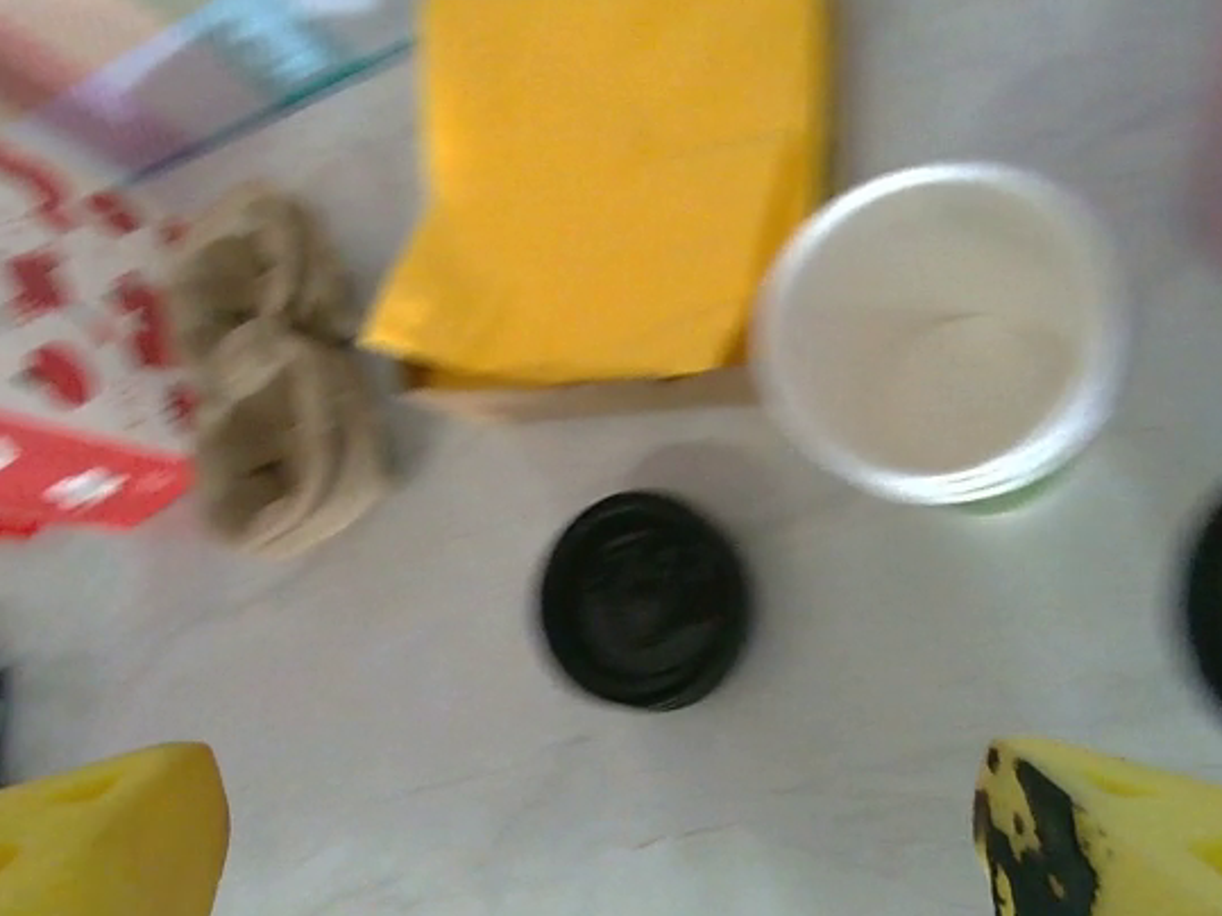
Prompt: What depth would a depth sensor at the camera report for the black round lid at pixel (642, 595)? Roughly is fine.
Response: It's roughly 385 millimetres from the lens.

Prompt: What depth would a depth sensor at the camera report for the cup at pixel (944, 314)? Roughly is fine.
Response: It's roughly 312 millimetres from the lens.

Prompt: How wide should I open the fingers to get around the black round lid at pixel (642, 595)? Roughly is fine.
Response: roughly 90 millimetres

